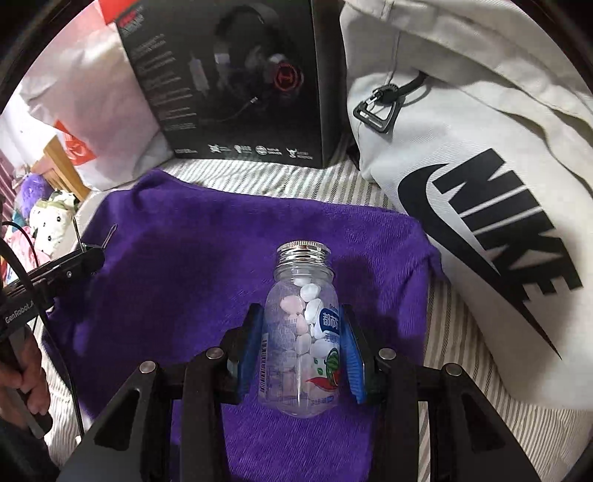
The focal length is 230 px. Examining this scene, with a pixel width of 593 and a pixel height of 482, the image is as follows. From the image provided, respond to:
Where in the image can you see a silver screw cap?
(303, 253)

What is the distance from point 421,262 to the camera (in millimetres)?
114

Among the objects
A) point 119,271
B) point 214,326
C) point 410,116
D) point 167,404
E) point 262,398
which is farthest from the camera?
point 119,271

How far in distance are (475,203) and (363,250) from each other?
2.94 inches

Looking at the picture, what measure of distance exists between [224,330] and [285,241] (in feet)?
0.243

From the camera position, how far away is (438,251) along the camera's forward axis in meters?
0.117

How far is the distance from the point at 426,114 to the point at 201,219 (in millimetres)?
177

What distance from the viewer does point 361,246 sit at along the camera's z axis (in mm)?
140

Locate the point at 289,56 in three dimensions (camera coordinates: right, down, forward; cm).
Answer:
(-0.9, -14.3, 12.1)

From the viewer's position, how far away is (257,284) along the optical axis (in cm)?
15.3

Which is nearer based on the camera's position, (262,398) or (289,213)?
(262,398)

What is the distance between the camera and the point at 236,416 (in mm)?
111

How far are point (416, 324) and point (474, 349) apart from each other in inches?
2.84

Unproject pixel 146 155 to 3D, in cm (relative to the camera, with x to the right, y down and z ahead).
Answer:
(-21.0, -13.1, 23.7)

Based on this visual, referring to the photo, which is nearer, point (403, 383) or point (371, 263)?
point (403, 383)

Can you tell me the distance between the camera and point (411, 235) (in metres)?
0.121

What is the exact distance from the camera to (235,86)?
0.153 meters

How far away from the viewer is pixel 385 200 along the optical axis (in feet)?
0.609
